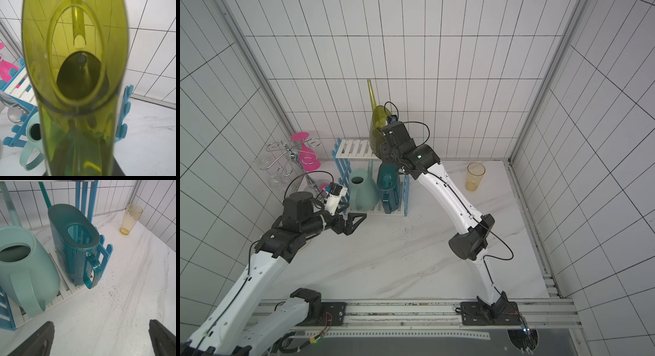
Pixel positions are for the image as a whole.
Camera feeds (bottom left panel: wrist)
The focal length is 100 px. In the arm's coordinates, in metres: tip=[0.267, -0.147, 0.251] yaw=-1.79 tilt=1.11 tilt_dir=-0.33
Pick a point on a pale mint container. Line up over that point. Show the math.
Pale mint container: pixel (21, 265)
Spot straight below the gripper: (78, 337)
Gap right in the picture ≈ -0.124 m
Gap up in the picture ≈ 0.091 m
Picture right, in the arm's axes = (cos(yaw), sin(yaw)) = (cos(-1.79), sin(-1.79)) = (-0.217, -0.976)
Picture up, in the arm's axes = (-sin(yaw), cos(yaw)) = (0.976, -0.217)
Move = gap right × picture right + gap up × picture up = -0.124 × (-0.217, -0.976) + 0.091 × (0.976, -0.217) = (0.116, 0.101) m
New position = tip + move = (0.267, -0.147) + (0.116, 0.101) = (0.383, -0.046) m
Length of the move = √(0.116² + 0.101²) = 0.154 m
Lined up to begin with (within 0.02 m)? 0.154 ≥ 0.02, so no
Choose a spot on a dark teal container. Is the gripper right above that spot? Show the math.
Dark teal container: pixel (74, 244)
Spot straight below the gripper: (78, 337)
Gap right in the picture ≈ -0.037 m
Gap up in the picture ≈ 0.138 m
Picture right, in the arm's axes = (cos(yaw), sin(yaw)) = (cos(-1.79), sin(-1.79)) = (-0.217, -0.976)
Picture up, in the arm's axes = (-sin(yaw), cos(yaw)) = (0.976, -0.217)
Move = gap right × picture right + gap up × picture up = -0.037 × (-0.217, -0.976) + 0.138 × (0.976, -0.217) = (0.143, 0.006) m
New position = tip + move = (0.267, -0.147) + (0.143, 0.006) = (0.410, -0.141) m
Length of the move = √(0.143² + 0.006²) = 0.143 m
Lined up (within 0.02 m)? 0.143 ≥ 0.02, so no
